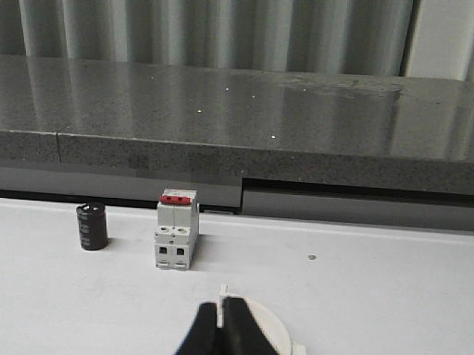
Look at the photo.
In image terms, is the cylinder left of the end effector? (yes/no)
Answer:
yes
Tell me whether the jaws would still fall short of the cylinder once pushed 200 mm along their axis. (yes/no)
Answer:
yes
